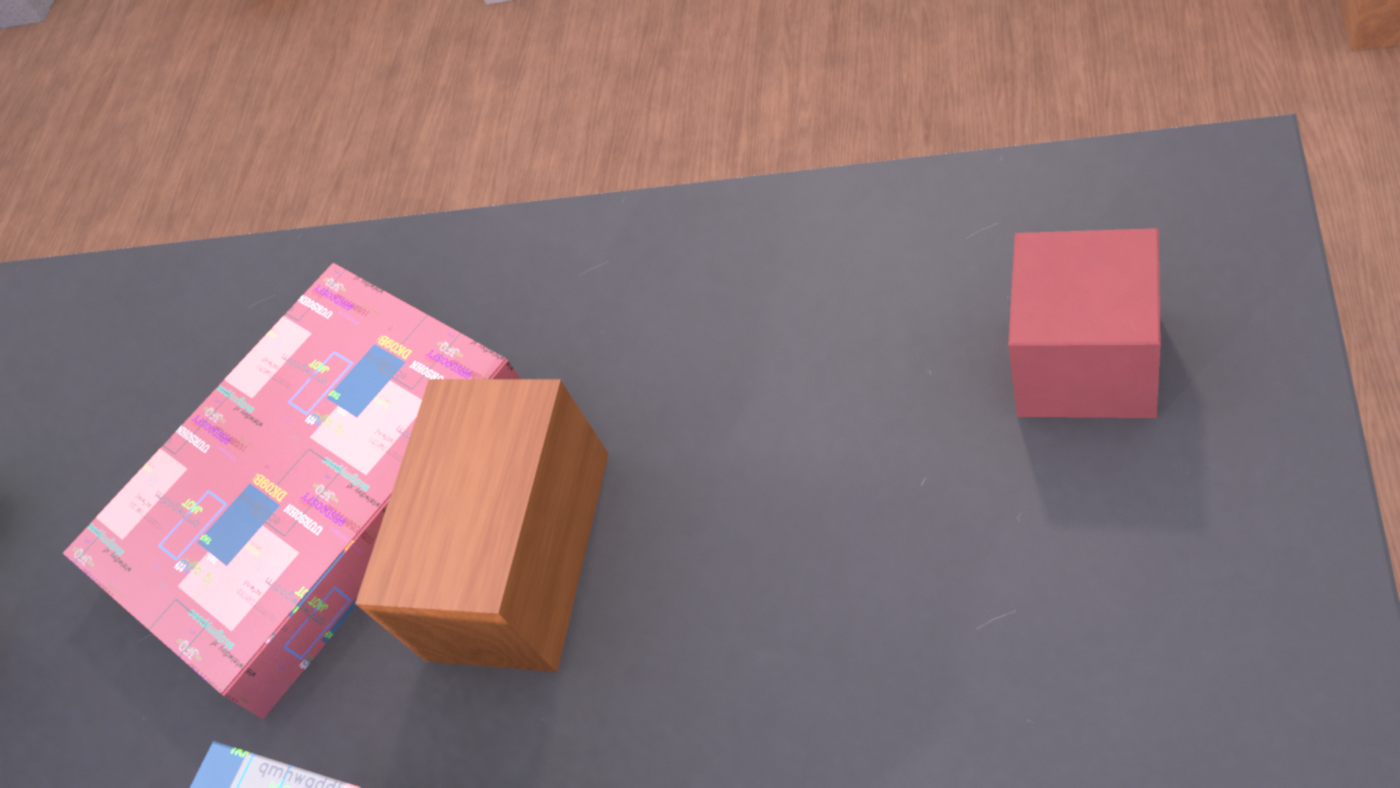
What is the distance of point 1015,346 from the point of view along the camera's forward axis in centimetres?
46.0

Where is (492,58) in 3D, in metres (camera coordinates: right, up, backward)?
(-0.312, 0.504, -1.925)

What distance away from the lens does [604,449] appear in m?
0.54

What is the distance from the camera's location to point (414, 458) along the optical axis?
0.49 metres

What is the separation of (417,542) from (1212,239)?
33.8 cm

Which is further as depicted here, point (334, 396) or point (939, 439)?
point (334, 396)

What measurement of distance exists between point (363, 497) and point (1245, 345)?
1.168 ft

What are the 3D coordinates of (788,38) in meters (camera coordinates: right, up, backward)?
(0.123, 0.493, -1.777)

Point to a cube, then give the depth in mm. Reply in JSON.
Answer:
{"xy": [1086, 323], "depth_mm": 456}

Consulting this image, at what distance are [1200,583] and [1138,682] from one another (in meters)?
0.04

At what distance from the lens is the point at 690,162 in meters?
1.70

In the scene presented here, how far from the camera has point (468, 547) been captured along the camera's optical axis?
466mm

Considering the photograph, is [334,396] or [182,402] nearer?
[334,396]

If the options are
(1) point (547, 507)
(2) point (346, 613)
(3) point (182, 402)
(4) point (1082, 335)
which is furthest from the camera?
(3) point (182, 402)

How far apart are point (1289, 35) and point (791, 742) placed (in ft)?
4.59

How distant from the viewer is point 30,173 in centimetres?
208.1

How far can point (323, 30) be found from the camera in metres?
2.08

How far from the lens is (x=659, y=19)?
1.87m
